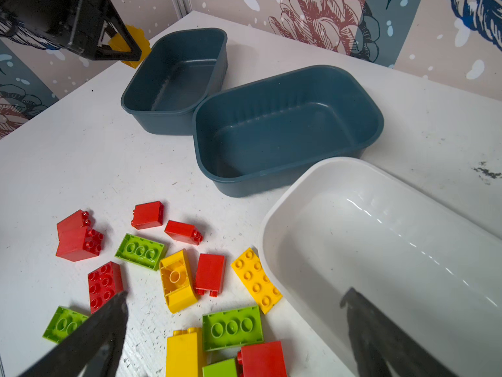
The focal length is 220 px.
Input: Does moving the white container at (353, 230) to the image centre require increasing its x-coordinate?
A) yes
B) no
Output: B
Input: Would a person facing the camera need to reach to their right to get the white container at (353, 230)?
A) yes
B) no
Output: B
